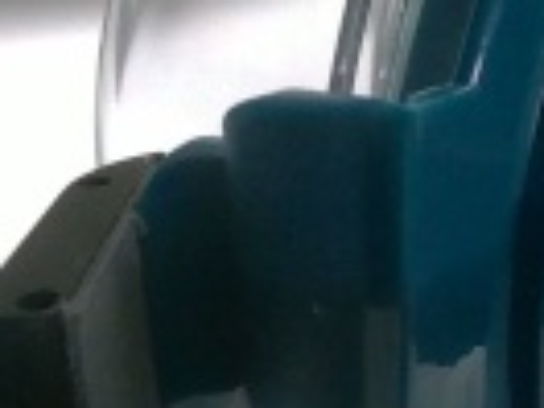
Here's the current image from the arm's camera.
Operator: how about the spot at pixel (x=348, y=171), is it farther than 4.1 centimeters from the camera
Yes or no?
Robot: yes
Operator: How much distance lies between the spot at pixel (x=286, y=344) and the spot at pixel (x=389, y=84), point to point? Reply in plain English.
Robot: About 2.9 centimeters.
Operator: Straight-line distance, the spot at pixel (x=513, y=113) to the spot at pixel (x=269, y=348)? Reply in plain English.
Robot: I'd say 3.4 centimeters.
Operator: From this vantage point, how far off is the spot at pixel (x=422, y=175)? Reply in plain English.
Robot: It's about 8.1 centimeters away.
